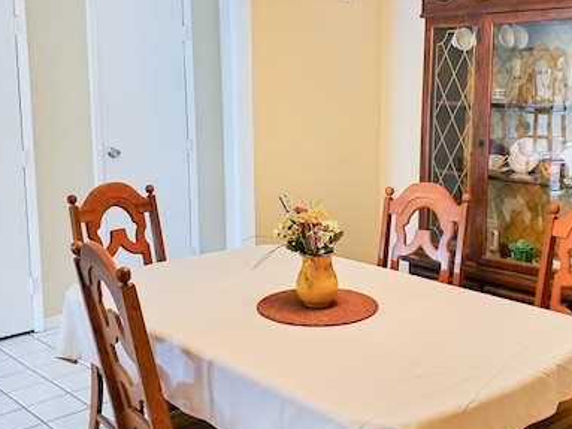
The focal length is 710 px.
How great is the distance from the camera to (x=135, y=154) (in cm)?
450

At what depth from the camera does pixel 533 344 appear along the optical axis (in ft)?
6.25

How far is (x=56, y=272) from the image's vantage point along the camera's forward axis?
14.2ft

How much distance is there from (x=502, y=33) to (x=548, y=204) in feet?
2.43

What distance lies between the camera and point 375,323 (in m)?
2.09

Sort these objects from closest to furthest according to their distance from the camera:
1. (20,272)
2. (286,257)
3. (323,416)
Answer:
1. (323,416)
2. (286,257)
3. (20,272)

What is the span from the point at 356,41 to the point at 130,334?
248 cm

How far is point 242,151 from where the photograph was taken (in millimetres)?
3508

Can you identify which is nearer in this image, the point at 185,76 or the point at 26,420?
the point at 26,420

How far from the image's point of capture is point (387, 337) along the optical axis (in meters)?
1.97

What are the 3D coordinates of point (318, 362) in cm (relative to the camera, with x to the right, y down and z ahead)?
(8, 37, 181)

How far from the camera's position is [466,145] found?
310 centimetres

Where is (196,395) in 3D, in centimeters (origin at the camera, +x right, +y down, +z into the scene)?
(-24, 48, 192)

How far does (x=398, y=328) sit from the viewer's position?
6.71 ft

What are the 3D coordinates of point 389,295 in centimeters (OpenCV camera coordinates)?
(34, 27, 235)

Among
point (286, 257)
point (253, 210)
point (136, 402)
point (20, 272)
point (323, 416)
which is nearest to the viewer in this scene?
point (323, 416)

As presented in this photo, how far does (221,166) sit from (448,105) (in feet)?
6.85

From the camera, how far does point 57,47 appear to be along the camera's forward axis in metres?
4.12

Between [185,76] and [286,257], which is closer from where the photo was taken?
[286,257]

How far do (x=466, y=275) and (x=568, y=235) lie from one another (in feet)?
2.53

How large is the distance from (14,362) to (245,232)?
1444 millimetres

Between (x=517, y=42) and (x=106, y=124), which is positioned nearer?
(x=517, y=42)

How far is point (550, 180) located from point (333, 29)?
141cm
